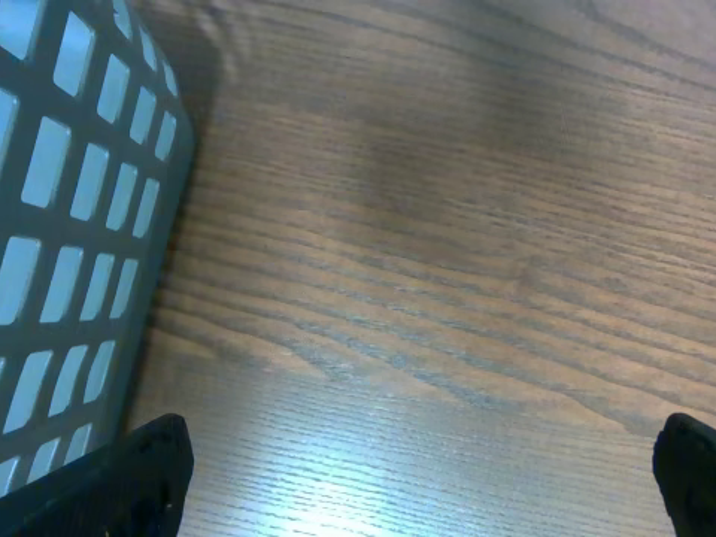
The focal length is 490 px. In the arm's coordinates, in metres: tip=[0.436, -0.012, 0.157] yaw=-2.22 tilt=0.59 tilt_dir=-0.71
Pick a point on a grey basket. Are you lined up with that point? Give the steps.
Grey basket: at (67, 129)
Going straight down, the gripper lands at: (408, 374)
Error right in the picture ≈ -0.107 m
Error up in the picture ≈ 0.083 m
Picture right, in the arm's axes = (cos(yaw), sin(yaw)) = (cos(-2.22), sin(-2.22)) = (-0.605, -0.797)
Picture up, in the arm's axes = (-sin(yaw), cos(yaw)) = (0.797, -0.605)
Move = error right · picture right + error up · picture up = -0.107 · (-0.605, -0.797) + 0.083 · (0.797, -0.605) = (0.131, 0.035) m
Goal = tip + move = (0.436, -0.012) + (0.131, 0.035) = (0.567, 0.023) m
Length of the move = √(0.131² + 0.035²) = 0.136 m
Lined up (within 0.02 m)? 0.136 ≥ 0.02, so no
